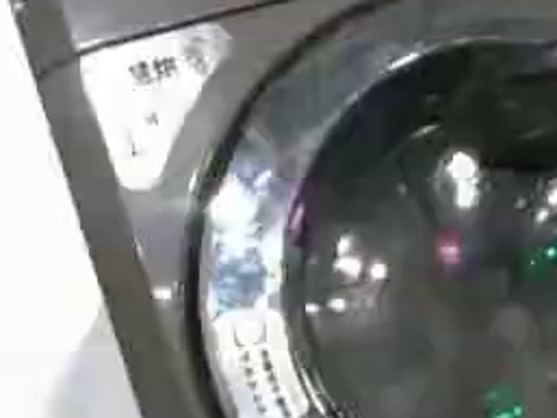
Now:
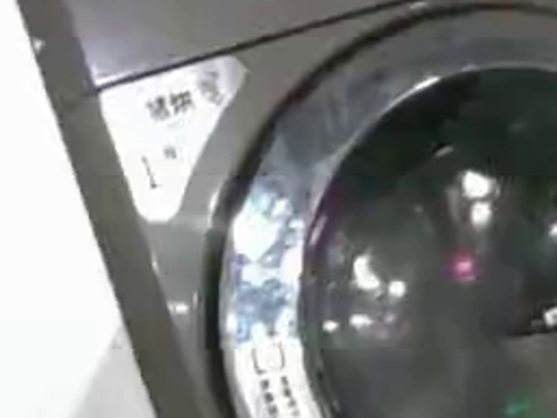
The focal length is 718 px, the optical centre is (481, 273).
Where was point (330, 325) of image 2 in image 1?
[314, 305]
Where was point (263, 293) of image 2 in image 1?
[244, 263]
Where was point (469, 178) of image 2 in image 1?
[456, 158]
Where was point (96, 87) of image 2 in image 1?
[77, 51]
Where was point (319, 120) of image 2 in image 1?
[306, 90]
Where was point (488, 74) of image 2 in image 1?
[480, 48]
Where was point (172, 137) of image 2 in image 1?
[154, 103]
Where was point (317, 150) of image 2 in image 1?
[303, 121]
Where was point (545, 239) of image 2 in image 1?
[531, 224]
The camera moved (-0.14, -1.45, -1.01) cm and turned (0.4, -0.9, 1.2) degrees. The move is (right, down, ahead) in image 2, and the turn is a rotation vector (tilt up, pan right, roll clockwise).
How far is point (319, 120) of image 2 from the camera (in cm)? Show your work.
In image 1: (306, 90)
Lens distortion: small
With the camera's turn undone = (306, 90) rotated by (-0.4, 0.9, -1.2) degrees = (314, 100)
Shift in y = 100 - 120 = -20 px
Pixels from centre = 100 - 273 = -173 px
Depth = (focal length × move down - pixels from centre × move ahead) / shift = (718 × (-1.45) - (-173) × (-1.01)) / (-20) = (-1041.1 - 174.73) / (-20) = -1215.83 / (-20) = 60.8 cm
